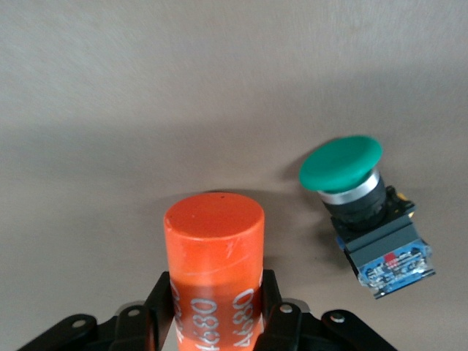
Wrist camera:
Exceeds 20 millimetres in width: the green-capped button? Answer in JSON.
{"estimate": true}
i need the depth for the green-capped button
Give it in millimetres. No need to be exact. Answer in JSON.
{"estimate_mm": 130}
